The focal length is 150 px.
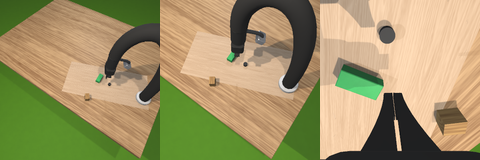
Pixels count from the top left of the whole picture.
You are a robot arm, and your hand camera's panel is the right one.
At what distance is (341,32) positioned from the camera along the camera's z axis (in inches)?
7.29

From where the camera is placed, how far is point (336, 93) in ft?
0.752

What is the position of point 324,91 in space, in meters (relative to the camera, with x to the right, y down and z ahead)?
(-0.122, 0.019, 0.224)

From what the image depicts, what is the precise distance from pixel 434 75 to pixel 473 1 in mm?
104

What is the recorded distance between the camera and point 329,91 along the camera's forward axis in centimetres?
22.6

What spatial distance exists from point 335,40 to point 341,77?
50 mm

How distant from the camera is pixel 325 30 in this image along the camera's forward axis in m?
0.181

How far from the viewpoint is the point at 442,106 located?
0.274 m

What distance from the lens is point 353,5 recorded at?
173 millimetres

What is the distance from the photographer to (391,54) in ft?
0.694

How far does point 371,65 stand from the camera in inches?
8.47

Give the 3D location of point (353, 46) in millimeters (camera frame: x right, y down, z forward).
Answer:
(-63, -46, 197)

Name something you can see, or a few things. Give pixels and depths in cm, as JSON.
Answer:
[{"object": "block", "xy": [359, 82], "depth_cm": 20.2}, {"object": "cap", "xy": [387, 34], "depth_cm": 18.5}]
